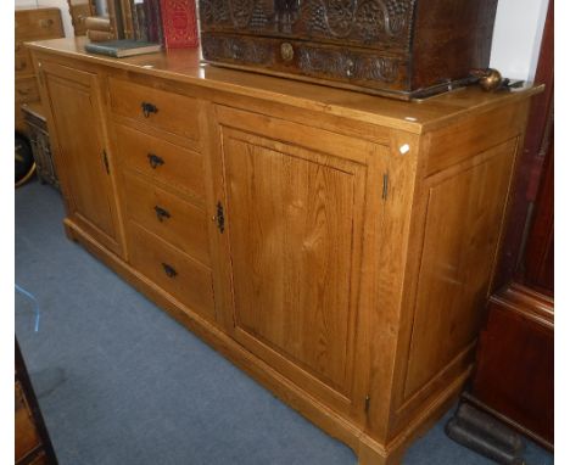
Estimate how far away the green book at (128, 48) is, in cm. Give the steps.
Opposite edges: (85, 50), (161, 46)
Real span ≈ 26.3 cm
Apparent span = √((161 - 85)² + (50 - 46)²) = 76 px
Focal length ≈ 510 px
Distance from the camera = focal length × real span / apparent span = 510 × 26.3 / 76 = 176.5 cm
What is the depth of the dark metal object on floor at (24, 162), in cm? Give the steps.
Opposite edges: (18, 130), (18, 186)
Real span ≈ 35.9 cm
Apparent span = 186 - 130 = 56 px
Distance from the camera = focal length × real span / apparent span = 510 × 35.9 / 56 = 326.9 cm
